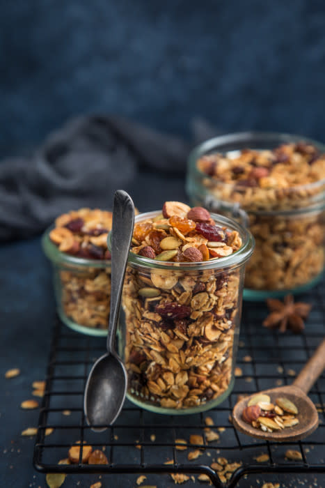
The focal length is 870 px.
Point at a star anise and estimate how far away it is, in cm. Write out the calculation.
Pixel: (287, 314)
Edges: (265, 318), (308, 313)
Size in the image = sqrt((308 - 265)**2 + (318 - 313)**2) = 43 px
True size ~ 3.1 cm
Distance = focal length * true size / size in the image = 870 * 3.1 / 43 = 62.7 cm
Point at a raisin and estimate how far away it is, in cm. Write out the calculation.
Pixel: (173, 310)
Edges: (154, 309), (191, 311)
Size in the image = sqrt((191 - 154)**2 + (311 - 309)**2) = 37 px
True size ~ 2.0 cm
Distance = focal length * true size / size in the image = 870 * 2.0 / 37 = 47.0 cm
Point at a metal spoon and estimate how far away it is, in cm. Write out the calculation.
Pixel: (111, 363)
Edges: (100, 430), (125, 192)
Size in the image = sqrt((125 - 100)**2 + (430 - 192)**2) = 239 px
True size ~ 13.9 cm
Distance = focal length * true size / size in the image = 870 * 13.9 / 239 = 50.6 cm
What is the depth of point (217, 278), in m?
0.50
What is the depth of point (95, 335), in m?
0.61
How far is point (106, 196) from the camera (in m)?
0.81
